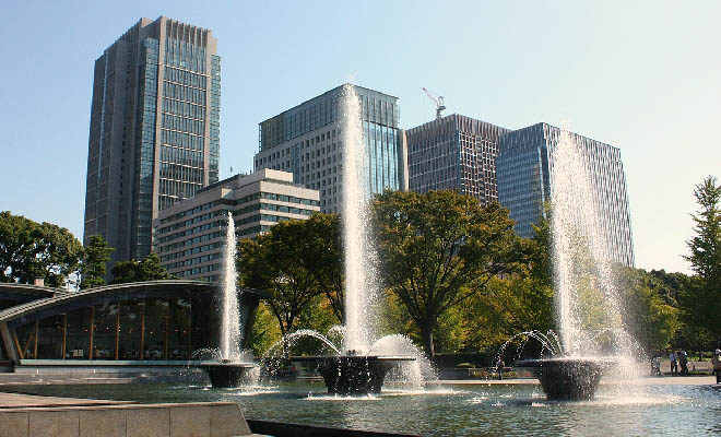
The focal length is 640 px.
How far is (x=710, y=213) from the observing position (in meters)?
41.3

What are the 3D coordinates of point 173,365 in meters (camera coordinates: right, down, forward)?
(-14.33, 11.24, 49.09)

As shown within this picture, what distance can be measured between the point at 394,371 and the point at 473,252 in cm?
1189

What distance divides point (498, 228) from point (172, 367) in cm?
2667

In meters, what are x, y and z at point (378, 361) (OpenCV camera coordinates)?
(0.68, 5.34, 24.06)

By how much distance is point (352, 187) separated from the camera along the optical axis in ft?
105

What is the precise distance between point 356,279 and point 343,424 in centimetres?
1611

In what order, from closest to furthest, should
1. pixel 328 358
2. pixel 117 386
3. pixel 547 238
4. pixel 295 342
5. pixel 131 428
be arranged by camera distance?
pixel 131 428
pixel 328 358
pixel 117 386
pixel 547 238
pixel 295 342

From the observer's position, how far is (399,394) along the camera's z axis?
83.4 ft

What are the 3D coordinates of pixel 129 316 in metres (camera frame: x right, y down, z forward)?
(-16.94, 7.17, 47.06)

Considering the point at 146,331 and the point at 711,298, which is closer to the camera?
the point at 711,298

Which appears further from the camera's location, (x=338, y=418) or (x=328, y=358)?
(x=328, y=358)

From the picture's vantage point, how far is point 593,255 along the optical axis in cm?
4775

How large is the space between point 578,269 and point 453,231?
35.3 feet

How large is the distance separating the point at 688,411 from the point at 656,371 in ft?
83.9

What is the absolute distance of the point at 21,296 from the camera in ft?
155

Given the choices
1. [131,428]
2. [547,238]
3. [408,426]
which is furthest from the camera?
[547,238]

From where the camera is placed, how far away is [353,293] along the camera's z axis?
2928 cm

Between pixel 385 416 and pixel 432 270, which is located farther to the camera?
pixel 432 270

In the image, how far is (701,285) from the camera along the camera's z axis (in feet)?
134

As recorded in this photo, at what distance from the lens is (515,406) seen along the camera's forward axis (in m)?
18.6

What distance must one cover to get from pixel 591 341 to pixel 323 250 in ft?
62.3

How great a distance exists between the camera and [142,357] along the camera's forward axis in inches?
1886
